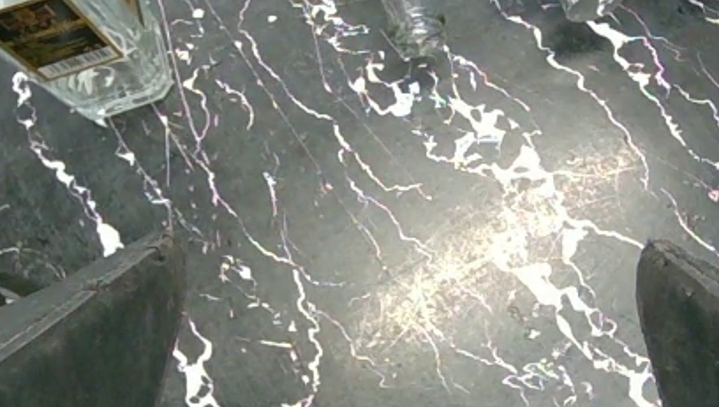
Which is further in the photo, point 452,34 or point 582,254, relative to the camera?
point 452,34

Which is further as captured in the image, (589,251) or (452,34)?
(452,34)

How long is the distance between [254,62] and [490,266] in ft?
0.64

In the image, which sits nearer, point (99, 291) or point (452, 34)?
point (99, 291)

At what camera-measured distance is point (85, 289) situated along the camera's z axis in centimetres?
11.5

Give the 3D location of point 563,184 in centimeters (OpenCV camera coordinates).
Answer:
(11.9, -1.1, 43.5)

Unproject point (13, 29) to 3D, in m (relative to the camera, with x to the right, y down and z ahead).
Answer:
(-0.163, -0.083, 0.369)

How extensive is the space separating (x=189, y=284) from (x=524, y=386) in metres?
0.20

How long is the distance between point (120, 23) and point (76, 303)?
334 mm

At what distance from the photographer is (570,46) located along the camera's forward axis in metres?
0.46

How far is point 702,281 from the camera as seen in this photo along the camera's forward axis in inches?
4.57

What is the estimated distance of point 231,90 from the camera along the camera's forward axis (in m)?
0.48

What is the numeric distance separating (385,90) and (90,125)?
184mm

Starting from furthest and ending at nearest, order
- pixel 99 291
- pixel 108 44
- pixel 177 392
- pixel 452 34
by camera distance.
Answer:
1. pixel 452 34
2. pixel 177 392
3. pixel 108 44
4. pixel 99 291

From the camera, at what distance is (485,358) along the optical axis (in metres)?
0.42

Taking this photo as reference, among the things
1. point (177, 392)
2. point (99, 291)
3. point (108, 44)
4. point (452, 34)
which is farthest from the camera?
point (452, 34)

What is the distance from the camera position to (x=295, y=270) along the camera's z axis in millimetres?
443

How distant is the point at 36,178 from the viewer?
479mm

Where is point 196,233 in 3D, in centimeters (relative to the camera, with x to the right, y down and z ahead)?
(-9.4, 1.7, 45.6)

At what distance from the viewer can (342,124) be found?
0.46 meters

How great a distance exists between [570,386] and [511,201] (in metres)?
0.11

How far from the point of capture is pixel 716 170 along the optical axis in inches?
16.71

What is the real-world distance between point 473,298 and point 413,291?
0.03 metres
